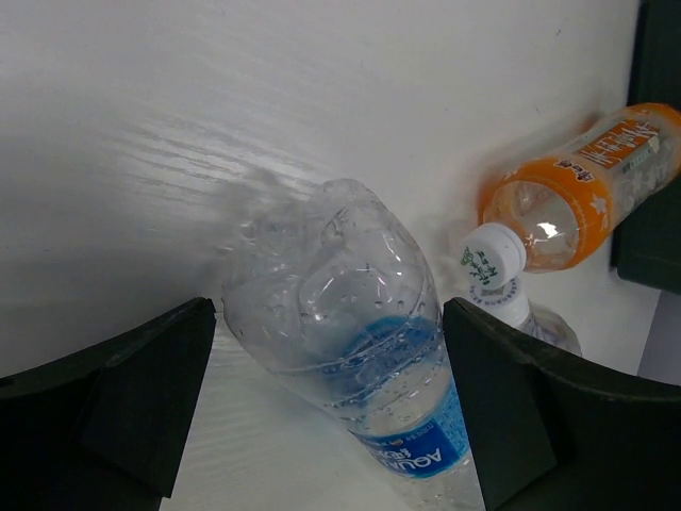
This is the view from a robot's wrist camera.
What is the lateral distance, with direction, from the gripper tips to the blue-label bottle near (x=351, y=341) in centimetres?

Right: 0.8 centimetres

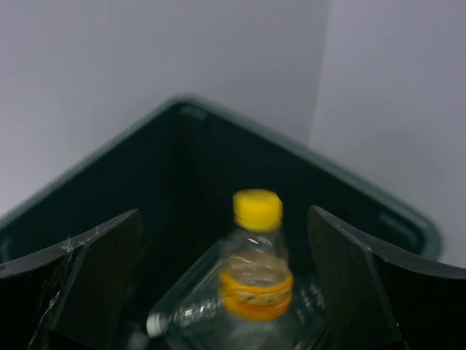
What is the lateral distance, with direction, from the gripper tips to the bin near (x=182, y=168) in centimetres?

Left: 6.6 centimetres

